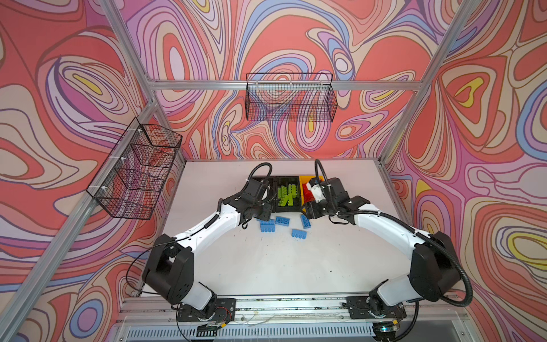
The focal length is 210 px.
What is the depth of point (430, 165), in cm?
89.4
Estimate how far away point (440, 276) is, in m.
0.436
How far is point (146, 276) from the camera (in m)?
0.454
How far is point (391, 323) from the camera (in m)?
0.723
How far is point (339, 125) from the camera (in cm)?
112.8
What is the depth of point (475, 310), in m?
0.706
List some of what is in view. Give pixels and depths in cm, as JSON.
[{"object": "blue lego brick diagonal", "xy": [297, 232], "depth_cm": 92.0}]
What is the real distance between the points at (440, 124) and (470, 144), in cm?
16.9
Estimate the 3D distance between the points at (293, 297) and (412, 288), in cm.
42.9
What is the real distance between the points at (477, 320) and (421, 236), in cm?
54.2
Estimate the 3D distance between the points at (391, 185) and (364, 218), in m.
0.744
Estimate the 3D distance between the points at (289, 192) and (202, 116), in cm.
58.7
